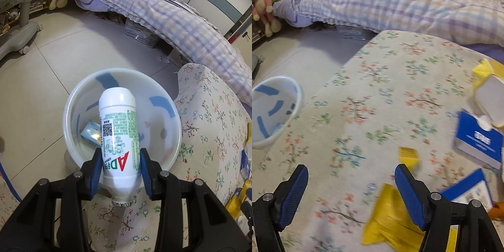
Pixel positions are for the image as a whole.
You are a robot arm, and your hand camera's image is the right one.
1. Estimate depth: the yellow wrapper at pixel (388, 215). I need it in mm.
Its depth is about 136mm.
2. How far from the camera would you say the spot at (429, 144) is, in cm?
Its depth is about 20cm.
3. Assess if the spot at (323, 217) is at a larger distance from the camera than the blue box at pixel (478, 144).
nope
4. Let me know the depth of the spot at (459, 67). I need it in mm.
It's roughly 270mm from the lens.
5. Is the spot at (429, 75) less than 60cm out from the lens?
yep
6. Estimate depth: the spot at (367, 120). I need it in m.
Close to 0.21m.
